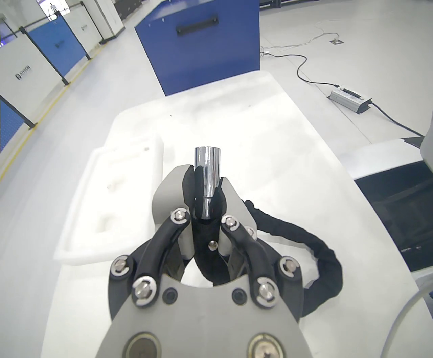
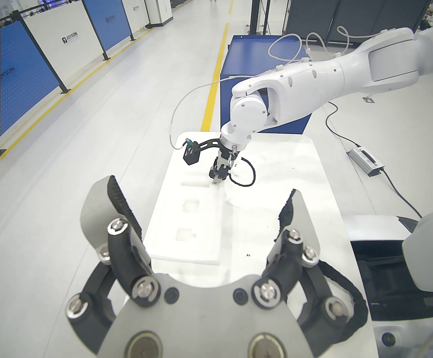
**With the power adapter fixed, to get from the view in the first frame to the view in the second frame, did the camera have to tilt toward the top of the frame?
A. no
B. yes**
B

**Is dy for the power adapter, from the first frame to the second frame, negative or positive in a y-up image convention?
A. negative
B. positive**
A

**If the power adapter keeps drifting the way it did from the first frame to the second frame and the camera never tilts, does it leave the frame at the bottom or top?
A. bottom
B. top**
A

